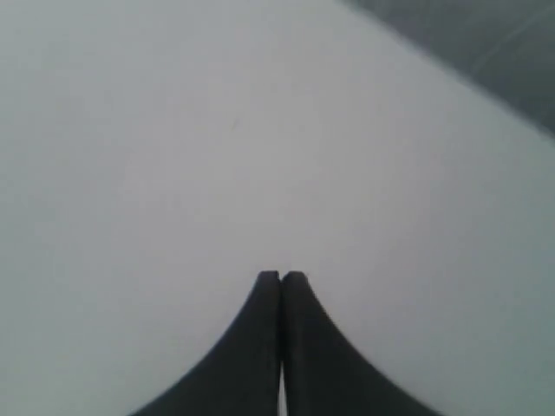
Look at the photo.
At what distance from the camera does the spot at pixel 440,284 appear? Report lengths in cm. 38 centimeters
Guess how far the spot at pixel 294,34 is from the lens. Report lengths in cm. 56 centimeters
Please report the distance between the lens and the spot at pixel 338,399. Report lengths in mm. 62 millimeters
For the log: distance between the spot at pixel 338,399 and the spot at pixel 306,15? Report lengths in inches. 24 inches
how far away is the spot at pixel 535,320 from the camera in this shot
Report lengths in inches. 15 inches
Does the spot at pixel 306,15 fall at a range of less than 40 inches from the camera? yes
